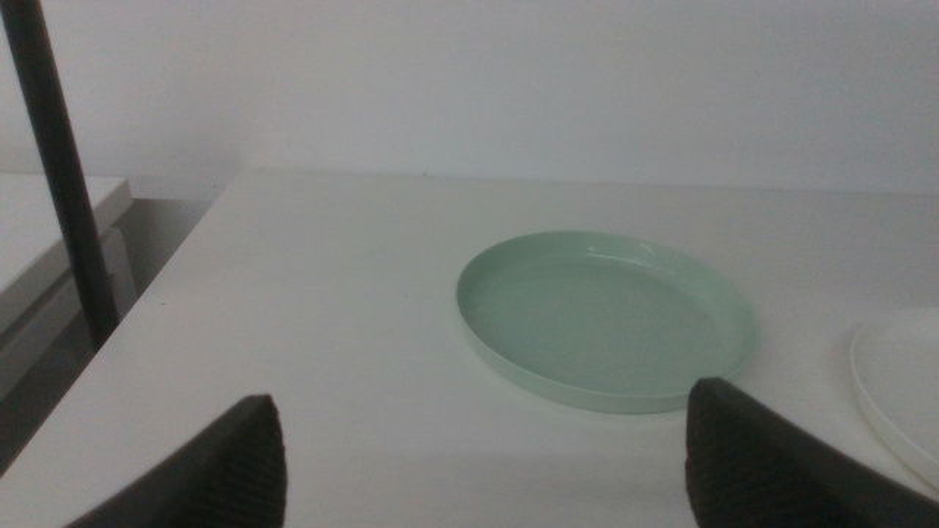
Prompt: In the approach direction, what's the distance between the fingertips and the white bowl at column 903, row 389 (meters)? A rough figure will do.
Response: 0.23 meters

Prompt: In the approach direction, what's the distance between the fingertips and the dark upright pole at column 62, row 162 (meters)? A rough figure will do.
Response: 0.27 meters

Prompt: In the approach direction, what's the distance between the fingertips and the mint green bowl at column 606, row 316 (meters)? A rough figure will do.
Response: 0.29 meters

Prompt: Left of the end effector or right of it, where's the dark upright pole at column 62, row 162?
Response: left

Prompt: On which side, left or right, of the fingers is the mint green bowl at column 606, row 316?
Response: right

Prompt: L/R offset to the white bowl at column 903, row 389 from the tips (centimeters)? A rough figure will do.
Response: right 24 centimeters

